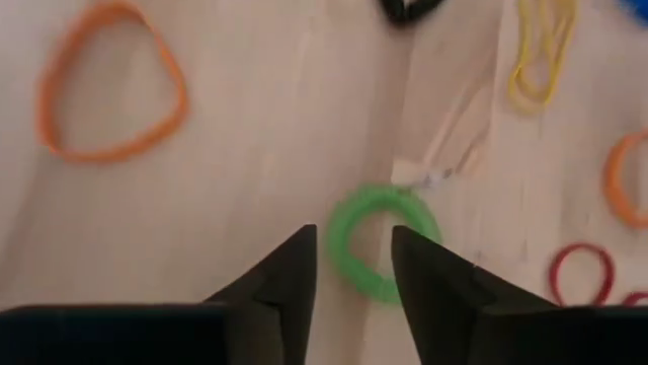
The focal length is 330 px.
**Question:** How far from the camera would you say the point at column 519, row 46 is?
(A) 11.8 centimeters
(B) 17.1 centimeters
**Answer:** B

**Question:** What is the distance between the camera and the point at column 183, row 90?
(A) 28.3 centimeters
(B) 59.2 centimeters
(C) 13.5 centimeters
**Answer:** C

**Question:** Please report the distance between the lens and the point at column 583, row 293.
(A) 15.9 centimeters
(B) 7.2 centimeters
(C) 34.8 centimeters
**Answer:** A

**Question:** depth of the point at column 284, row 100
(A) 57.9 centimeters
(B) 22.8 centimeters
(C) 36.4 centimeters
(D) 14.3 centimeters
**Answer:** D

**Question:** Next: depth of the point at column 509, row 110 minus depth of the point at column 401, row 307.
(A) 1.2 centimeters
(B) 5.0 centimeters
(C) 2.4 centimeters
(D) 10.4 centimeters
**Answer:** C

**Question:** Checking: how far is the point at column 551, row 269 from my camera right now?
(A) 15.7 centimeters
(B) 24.5 centimeters
(C) 10.1 centimeters
**Answer:** A

**Question:** Please compute the straight-line distance between the point at column 284, row 100 and the point at column 183, row 90.
(A) 2.4 centimeters
(B) 1.4 centimeters
(C) 4.1 centimeters
(D) 0.8 centimeters
**Answer:** C

